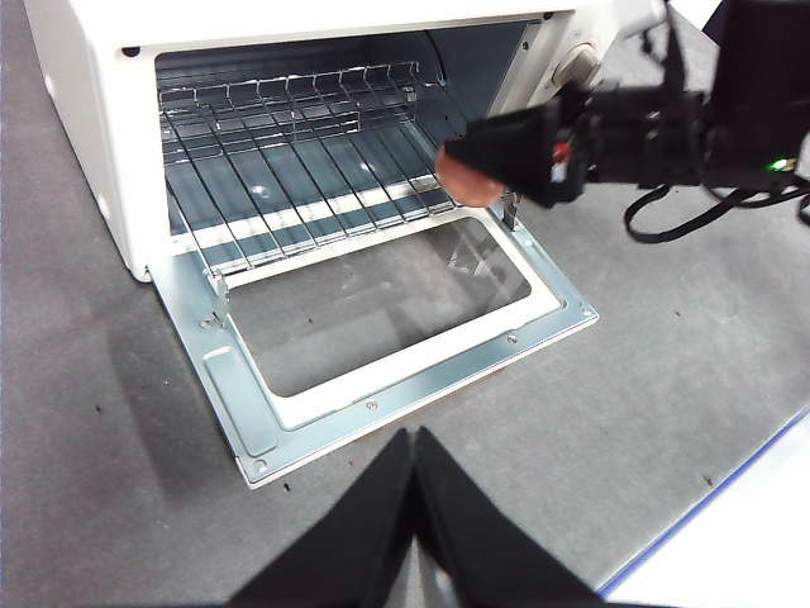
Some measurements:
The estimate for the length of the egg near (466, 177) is 48 mm.
